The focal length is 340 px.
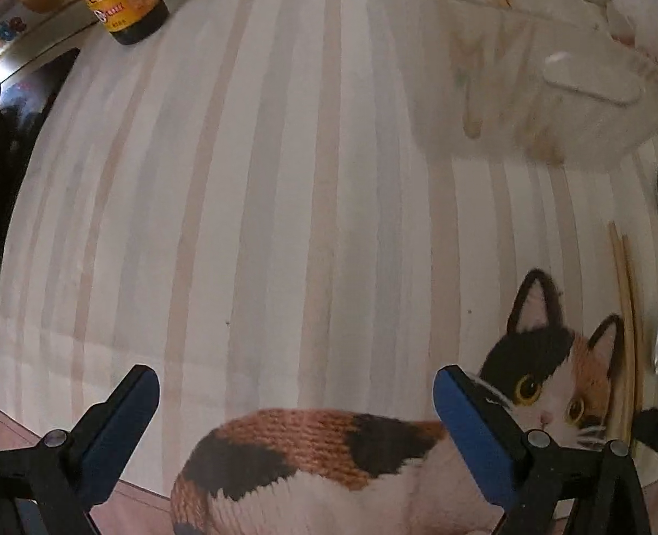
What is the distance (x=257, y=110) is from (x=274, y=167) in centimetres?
4.7

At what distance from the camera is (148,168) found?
0.195m

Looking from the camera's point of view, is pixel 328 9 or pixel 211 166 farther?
pixel 328 9

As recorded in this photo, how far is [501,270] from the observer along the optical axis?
16.1cm

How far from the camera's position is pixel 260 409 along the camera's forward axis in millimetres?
158

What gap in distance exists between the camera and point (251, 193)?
183 mm

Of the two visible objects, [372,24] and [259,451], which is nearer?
[259,451]

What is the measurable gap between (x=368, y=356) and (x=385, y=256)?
0.051m

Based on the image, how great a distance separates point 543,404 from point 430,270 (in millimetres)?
100

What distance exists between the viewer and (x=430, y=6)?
0.202 m

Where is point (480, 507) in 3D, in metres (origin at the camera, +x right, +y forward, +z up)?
(0.088, 0.135, -0.129)

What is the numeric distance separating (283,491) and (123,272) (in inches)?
6.34

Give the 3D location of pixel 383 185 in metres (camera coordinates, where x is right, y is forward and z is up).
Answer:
(0.030, 0.176, 0.044)

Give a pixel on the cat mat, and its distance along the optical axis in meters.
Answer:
[346, 467], 0.148 meters

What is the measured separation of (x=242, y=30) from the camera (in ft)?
0.706

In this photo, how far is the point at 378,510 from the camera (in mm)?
140

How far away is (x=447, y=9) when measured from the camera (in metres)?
0.200

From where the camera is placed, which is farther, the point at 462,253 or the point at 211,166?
the point at 211,166
